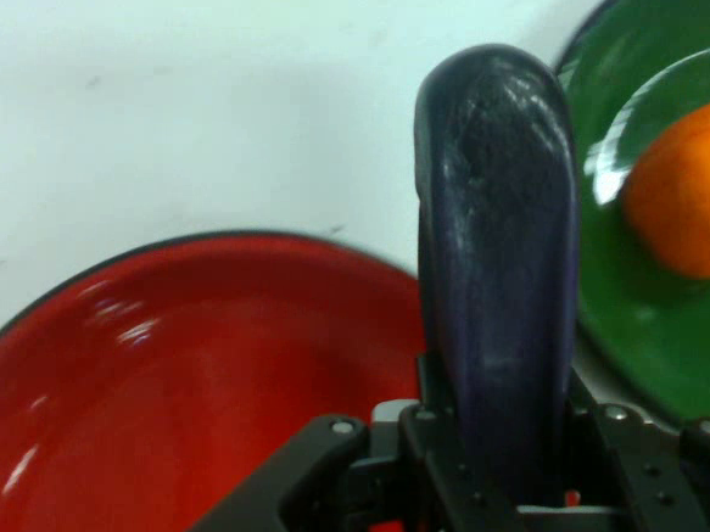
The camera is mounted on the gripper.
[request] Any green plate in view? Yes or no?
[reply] Yes
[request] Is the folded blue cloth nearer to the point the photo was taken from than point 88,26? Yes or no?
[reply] No folded blue cloth in this image
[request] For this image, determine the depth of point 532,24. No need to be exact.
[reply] 33 cm
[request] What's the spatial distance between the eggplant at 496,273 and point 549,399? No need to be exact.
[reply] 3 cm
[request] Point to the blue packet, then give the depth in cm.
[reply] Not in view
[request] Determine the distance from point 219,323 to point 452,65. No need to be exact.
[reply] 17 cm
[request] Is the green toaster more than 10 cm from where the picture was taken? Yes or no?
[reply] Not found
